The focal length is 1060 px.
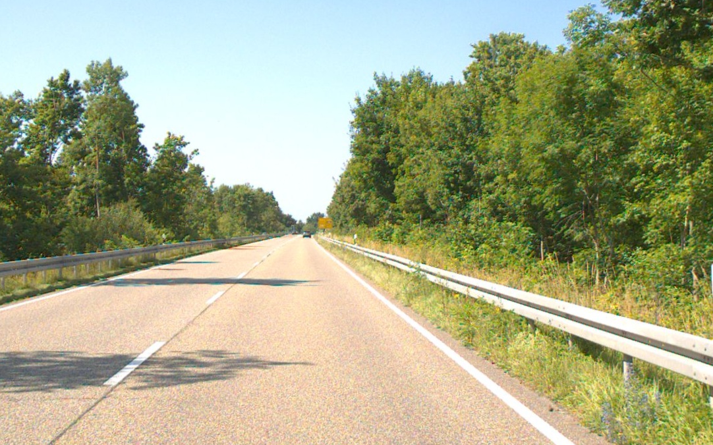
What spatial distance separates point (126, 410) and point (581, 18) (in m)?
17.3

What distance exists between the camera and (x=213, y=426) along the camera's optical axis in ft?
26.9

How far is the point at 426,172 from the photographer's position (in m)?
52.3

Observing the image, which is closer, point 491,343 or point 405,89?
point 491,343

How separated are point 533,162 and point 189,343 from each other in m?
18.4

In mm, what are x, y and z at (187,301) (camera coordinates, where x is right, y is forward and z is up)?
(-3600, 22513, -1616)

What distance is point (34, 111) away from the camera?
6522 cm

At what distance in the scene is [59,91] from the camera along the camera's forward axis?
63891 mm

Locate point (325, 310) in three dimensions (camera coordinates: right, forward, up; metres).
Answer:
(-0.61, 20.46, -1.62)

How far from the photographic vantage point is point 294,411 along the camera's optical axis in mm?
9082

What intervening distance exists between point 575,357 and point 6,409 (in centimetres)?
549

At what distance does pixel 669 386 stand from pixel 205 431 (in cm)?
389

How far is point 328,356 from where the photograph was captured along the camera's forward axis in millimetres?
12949

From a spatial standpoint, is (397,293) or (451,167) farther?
(451,167)

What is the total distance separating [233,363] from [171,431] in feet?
13.6

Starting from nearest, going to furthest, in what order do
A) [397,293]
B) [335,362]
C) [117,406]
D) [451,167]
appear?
[117,406] < [335,362] < [397,293] < [451,167]

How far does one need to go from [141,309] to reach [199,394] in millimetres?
10905

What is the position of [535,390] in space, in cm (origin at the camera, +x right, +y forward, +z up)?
(173, 1035, -155)

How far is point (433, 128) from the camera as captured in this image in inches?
1825

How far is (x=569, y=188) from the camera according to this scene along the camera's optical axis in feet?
98.3

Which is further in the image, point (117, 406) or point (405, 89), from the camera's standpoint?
point (405, 89)

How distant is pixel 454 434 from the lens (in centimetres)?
804

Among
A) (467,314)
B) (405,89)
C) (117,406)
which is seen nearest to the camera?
(117,406)
